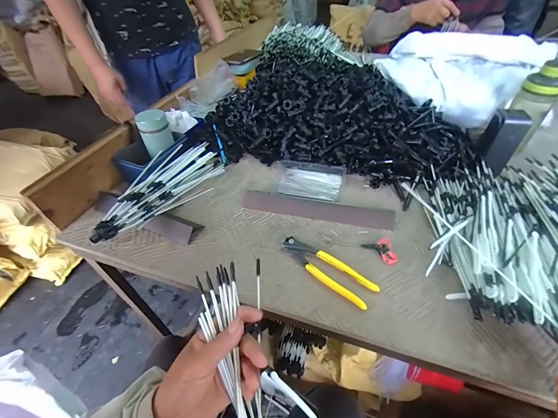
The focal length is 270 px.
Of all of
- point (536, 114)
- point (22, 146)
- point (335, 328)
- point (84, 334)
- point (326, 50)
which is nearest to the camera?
point (335, 328)

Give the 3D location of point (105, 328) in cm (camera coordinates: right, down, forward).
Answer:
(-79.1, 54.4, 124.6)

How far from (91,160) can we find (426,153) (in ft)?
2.278

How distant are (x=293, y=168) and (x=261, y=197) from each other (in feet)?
0.391

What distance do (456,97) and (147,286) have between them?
143.7 centimetres

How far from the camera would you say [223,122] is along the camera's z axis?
734 mm

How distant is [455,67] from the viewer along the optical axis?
0.695 metres

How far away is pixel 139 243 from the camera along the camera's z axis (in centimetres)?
49.5

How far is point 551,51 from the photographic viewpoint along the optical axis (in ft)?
2.270

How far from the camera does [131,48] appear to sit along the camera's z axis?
1.053 m

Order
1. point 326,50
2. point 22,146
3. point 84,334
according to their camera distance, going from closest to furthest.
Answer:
point 326,50, point 84,334, point 22,146

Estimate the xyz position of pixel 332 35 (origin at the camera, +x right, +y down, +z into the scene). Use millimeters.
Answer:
(237, -764, 1203)

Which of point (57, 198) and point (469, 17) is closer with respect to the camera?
point (57, 198)

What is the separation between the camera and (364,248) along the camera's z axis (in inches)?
18.38

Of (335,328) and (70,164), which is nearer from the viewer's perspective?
(335,328)

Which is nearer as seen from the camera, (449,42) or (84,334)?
(449,42)

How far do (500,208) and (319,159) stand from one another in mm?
335

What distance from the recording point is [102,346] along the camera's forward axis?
1.181 meters

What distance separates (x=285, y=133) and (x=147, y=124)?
0.304 m

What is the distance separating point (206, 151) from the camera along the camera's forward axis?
61.4 cm

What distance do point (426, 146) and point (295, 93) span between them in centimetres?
32.6

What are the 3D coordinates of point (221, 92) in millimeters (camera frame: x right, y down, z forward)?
(-177, -358, 839)

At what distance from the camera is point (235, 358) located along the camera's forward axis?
10.63 inches
